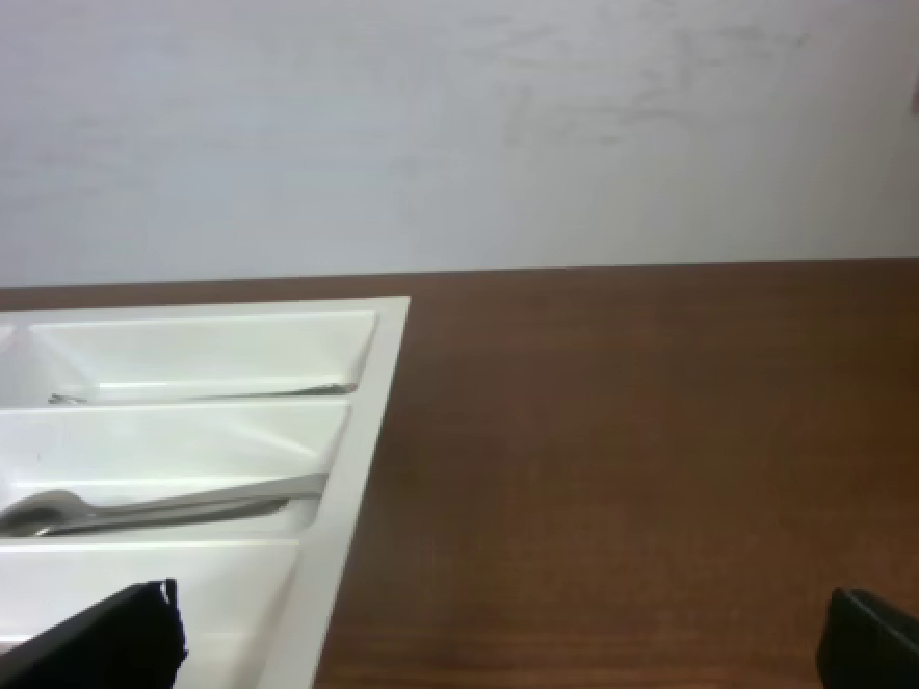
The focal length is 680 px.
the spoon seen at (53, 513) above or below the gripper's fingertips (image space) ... Above.
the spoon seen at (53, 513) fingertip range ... 0.363 metres.
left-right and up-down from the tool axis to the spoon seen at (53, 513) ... 0.241 metres left and 0.150 metres down.
